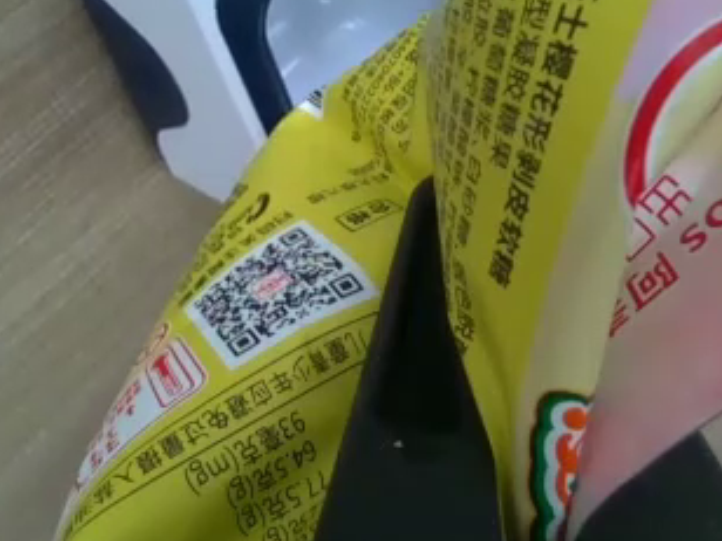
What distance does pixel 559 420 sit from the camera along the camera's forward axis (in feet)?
0.207

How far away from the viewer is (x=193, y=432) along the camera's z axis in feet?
0.325

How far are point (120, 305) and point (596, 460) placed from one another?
9.08 inches

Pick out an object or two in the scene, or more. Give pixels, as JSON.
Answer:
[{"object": "snack packet", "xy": [369, 268]}]

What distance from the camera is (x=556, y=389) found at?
63 millimetres

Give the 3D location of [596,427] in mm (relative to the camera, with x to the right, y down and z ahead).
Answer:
(20, 13, 64)

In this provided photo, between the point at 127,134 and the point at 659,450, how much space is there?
20.7 cm

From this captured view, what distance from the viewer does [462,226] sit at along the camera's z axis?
0.247ft

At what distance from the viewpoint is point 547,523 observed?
0.213 feet

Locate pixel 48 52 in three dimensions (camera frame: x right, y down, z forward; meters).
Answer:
(-0.082, -0.057, 0.205)

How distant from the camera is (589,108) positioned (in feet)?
0.192

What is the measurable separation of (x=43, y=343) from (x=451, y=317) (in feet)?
0.673

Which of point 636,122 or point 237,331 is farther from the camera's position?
point 237,331

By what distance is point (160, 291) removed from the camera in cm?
28.1

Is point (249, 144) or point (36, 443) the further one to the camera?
point (36, 443)

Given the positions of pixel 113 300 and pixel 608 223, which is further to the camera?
pixel 113 300

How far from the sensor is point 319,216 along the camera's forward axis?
0.389 ft

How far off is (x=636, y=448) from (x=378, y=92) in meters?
0.086
